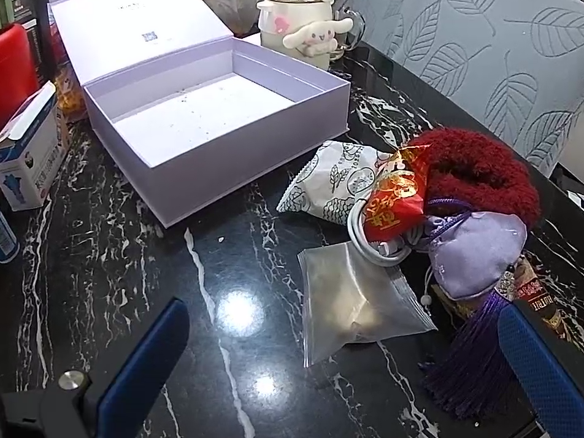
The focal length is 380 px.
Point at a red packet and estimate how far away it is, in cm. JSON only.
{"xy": [394, 208], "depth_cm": 22.4}
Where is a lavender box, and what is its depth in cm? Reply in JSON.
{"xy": [196, 111], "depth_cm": 42.1}
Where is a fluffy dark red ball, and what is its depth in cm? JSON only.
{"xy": [472, 166], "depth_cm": 25.6}
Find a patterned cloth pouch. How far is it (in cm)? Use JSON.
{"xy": [340, 175], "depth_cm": 28.6}
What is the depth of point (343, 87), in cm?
37.3
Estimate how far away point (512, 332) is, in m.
0.099
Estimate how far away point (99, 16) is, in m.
0.410
